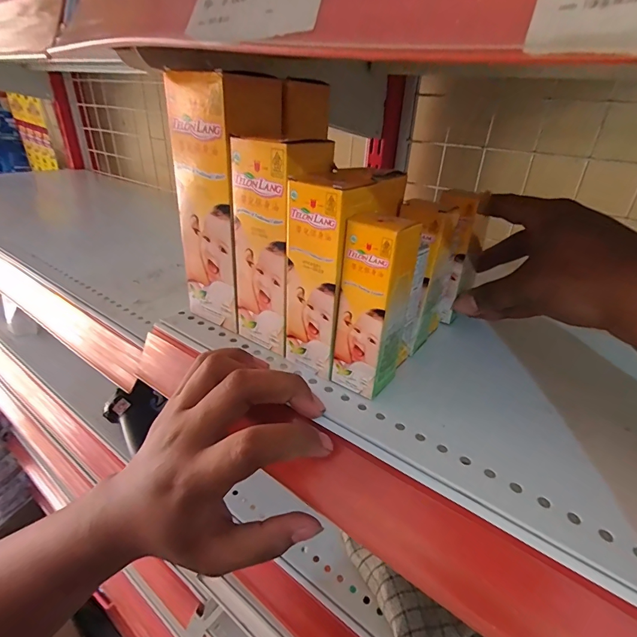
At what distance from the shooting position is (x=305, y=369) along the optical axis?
0.878 feet

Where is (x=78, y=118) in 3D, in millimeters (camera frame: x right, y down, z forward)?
(-582, -484, 949)

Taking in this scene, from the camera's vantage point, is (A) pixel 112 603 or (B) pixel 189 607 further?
(A) pixel 112 603

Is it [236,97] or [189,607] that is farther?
[189,607]

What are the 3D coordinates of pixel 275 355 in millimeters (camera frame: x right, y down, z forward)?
(-31, 27, 281)

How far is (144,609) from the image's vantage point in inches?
42.07

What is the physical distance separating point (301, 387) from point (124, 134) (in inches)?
37.21

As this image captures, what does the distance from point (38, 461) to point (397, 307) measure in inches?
54.74

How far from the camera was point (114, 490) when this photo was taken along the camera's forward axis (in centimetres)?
25.8

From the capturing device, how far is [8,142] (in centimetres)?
109.9

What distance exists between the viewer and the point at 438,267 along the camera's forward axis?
272 millimetres

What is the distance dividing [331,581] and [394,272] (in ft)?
0.879

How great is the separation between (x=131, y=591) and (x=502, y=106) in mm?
1366

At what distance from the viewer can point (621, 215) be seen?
1.301ft

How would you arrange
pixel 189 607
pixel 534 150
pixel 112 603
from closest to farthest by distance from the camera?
1. pixel 534 150
2. pixel 189 607
3. pixel 112 603

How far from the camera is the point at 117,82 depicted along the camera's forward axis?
870 millimetres

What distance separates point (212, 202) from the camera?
0.263m

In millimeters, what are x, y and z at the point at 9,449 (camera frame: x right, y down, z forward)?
(-889, 377, 1129)

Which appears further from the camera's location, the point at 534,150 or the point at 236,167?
the point at 534,150

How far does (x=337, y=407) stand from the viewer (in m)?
0.239

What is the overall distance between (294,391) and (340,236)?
90mm

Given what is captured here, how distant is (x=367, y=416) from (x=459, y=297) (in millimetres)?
144

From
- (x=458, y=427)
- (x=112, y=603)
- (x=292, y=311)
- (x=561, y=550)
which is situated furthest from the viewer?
(x=112, y=603)
